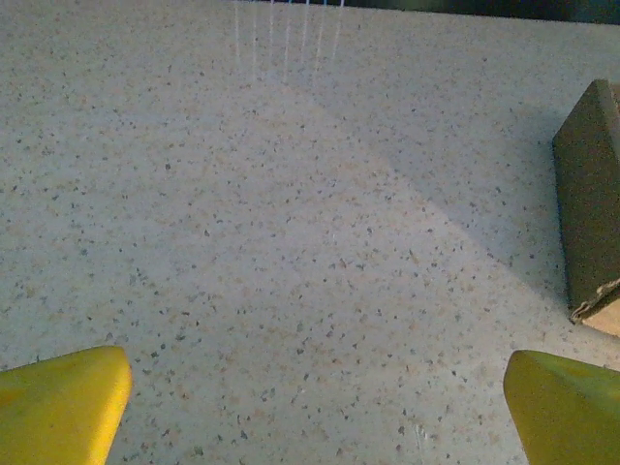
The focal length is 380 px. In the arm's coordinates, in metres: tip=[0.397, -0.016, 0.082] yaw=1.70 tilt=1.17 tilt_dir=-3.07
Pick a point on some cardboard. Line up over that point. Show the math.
Cardboard: at (586, 142)
Going straight down, the gripper lands at: (293, 433)
Offset right in the image ≈ 0.174 m
Offset up in the image ≈ 0.160 m
Image right, in the arm's axes = (cos(yaw), sin(yaw)) = (cos(1.70), sin(1.70)) = (-0.129, 0.992)
Image up, in the arm's axes = (-sin(yaw), cos(yaw)) = (-0.992, -0.129)
Move = offset right × image right + offset up × image up = 0.174 × (-0.129, 0.992) + 0.160 × (-0.992, -0.129) = (-0.181, 0.152) m
Target = tip + move = (0.397, -0.016) + (-0.181, 0.152) = (0.216, 0.136) m
Distance to move = √((-0.181)² + 0.152²) = 0.236 m
Already lined up (within 0.02 m)? 0.236 ≥ 0.02, so no
